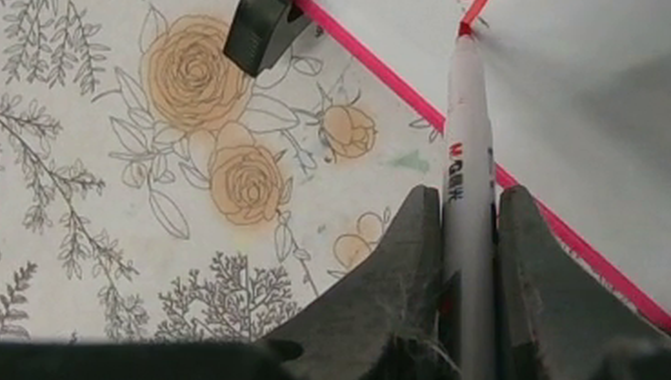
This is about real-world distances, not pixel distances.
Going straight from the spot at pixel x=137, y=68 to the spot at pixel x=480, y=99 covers 15.9 cm.
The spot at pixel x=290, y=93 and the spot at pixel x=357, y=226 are 4.9 cm apart.
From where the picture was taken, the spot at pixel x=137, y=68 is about 28.3 cm away.
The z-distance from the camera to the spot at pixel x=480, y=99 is 15.9 cm.
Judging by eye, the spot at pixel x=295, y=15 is 23.2 cm from the camera.
